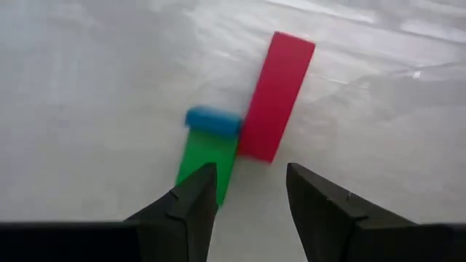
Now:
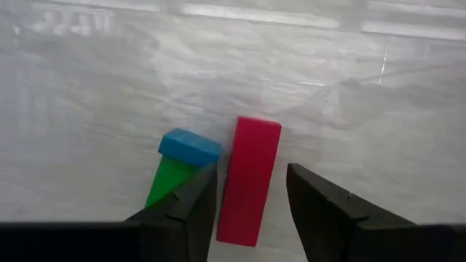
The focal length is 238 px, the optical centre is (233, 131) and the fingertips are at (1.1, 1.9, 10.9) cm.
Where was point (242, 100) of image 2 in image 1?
[279, 19]
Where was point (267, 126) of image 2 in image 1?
[301, 43]
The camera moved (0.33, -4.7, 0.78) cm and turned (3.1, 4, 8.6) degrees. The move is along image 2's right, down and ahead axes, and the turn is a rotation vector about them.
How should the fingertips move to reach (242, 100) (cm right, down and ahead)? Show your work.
Match in image 1: (279, 19)
Lens distortion: small
Corrected for the turn = (279, 19) rotated by (-3.1, -4, -8.6) degrees = (245, 31)
Parallax in y = 31 - 100 = -69 px
Pixels from centre = 31 - 131 = -100 px
Depth = (focal length · move down - pixels from centre · move ahead) / parallax = (238 · (-4.7) - (-100) · 0.78) / (-69) = (-1118.6 - (-78)) / (-69) = -1040.6 / (-69) = 15.1 cm
Right of the camera = (x - centre x) · depth / focal length = (242 - 233) · 15.1 / 238 = 0.6 cm
Down from the camera = (y - centre y) · depth / focal length = (100 - 131) · 15.1 / 238 = -2.0 cm
Offset = (right, down, depth) - fingertips = (0.6, -2.0, 15.1) - (1.1, 1.9, 10.9) = (-0.5, -3.9, 4.2) cm
If I closed now, would that point be between the fingertips? no
